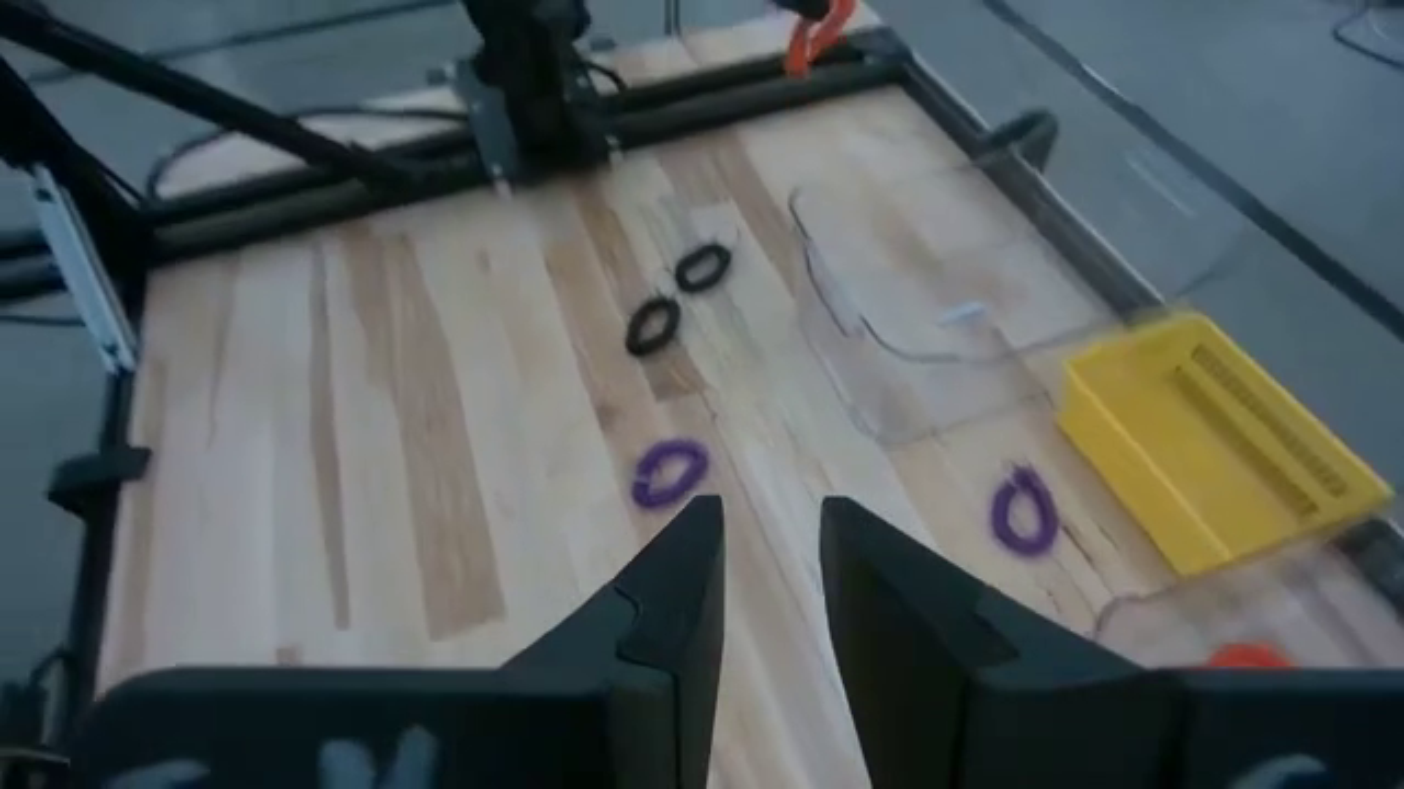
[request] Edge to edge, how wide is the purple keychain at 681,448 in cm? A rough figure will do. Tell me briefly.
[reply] Around 4 cm, I'd say.
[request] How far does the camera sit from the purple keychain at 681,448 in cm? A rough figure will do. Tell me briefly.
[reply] 48 cm from the camera.
